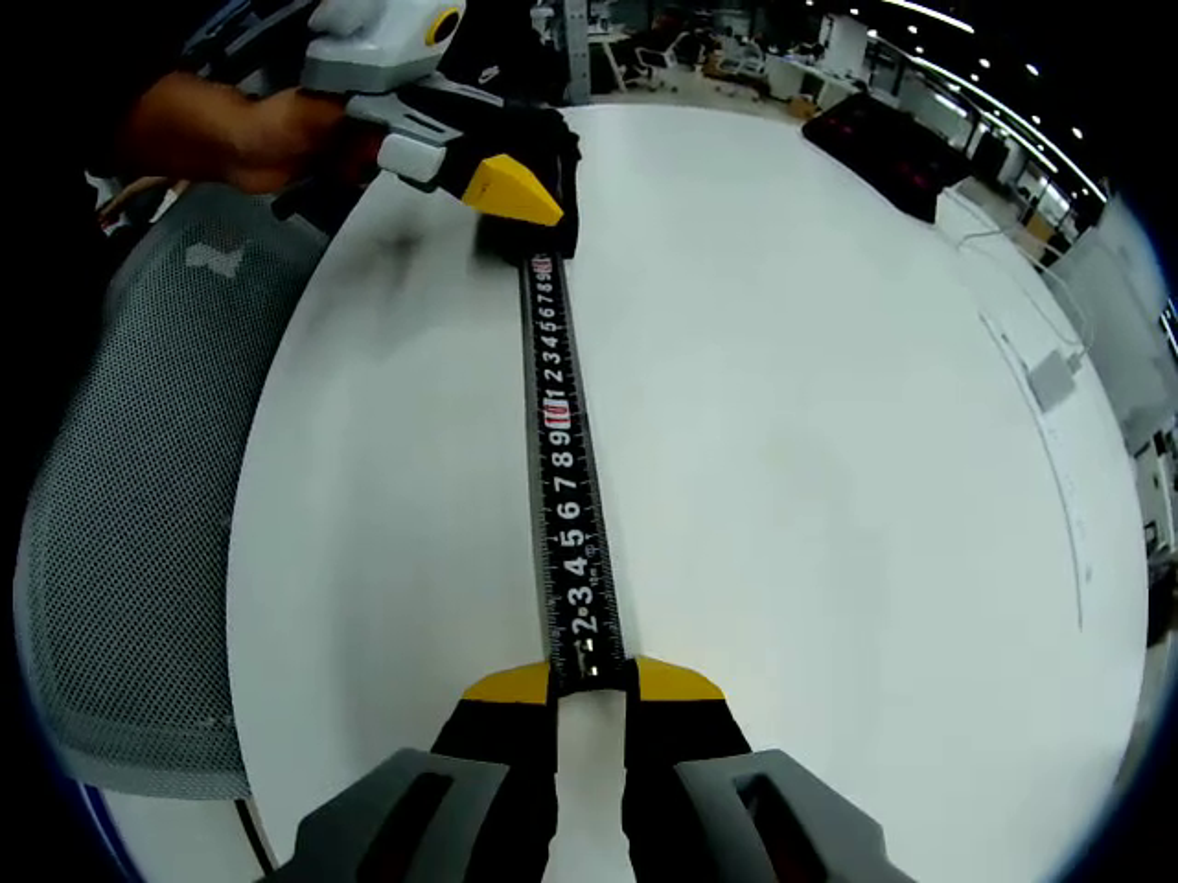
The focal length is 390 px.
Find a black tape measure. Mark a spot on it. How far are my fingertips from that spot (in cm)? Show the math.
Where the fingertips would meet: pixel (604, 645), depth ≈ 12.5 cm
Black tape measure: pixel (586, 653), depth ≈ 10.6 cm
Ahead = object depth − fingertip depth = 10.6 − 12.5 = -1.9 cm
Right of the fingertips ≈ -0.6 cm
Down from the fingertips ≈ -0.7 cm
Straight-line distance = √(ahead² + right² + down²) = √((-1.9)² + (-0.6)² + (-0.7)²) = 2.1 cm
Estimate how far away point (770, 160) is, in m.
0.244
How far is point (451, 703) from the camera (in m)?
0.119
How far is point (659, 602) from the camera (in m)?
0.130
